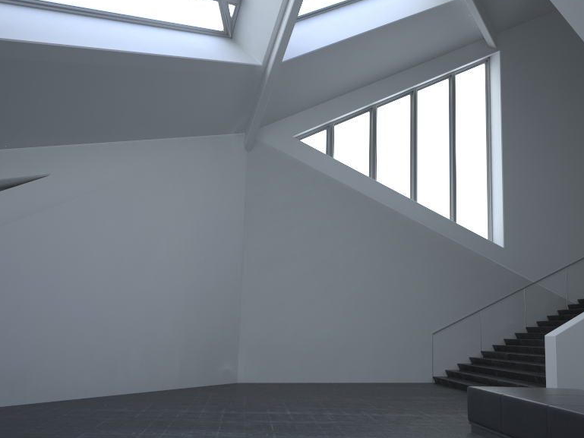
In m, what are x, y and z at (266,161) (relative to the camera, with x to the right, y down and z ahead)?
(-0.64, -1.43, 16.72)

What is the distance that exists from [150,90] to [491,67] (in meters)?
11.7

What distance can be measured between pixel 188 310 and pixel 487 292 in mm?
8680

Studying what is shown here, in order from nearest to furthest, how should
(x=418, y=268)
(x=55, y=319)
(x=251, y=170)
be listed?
1. (x=55, y=319)
2. (x=251, y=170)
3. (x=418, y=268)

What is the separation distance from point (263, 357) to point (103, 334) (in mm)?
5003

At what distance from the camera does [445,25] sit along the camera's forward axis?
17.9 m

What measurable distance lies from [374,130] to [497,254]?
193 inches

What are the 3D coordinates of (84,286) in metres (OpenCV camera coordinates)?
(-3.54, 1.16, 11.56)

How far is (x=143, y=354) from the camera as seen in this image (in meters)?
12.8

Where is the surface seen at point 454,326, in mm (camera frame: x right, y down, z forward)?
(4344, 2862, 17900)

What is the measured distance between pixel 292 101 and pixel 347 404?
8065mm

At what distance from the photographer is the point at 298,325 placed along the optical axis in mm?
16390

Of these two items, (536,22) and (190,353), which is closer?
(190,353)

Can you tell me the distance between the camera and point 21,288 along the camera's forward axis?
409 inches

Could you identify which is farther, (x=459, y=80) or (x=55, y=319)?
(x=459, y=80)

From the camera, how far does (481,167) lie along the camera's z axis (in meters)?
19.7

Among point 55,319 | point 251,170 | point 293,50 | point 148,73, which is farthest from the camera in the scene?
point 251,170

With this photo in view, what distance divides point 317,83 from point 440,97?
4691 mm

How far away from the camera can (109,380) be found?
11971 mm

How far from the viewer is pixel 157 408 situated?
1021cm

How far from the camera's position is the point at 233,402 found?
11340 millimetres

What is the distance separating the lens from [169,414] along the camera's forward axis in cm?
960

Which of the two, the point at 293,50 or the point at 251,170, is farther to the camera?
the point at 251,170
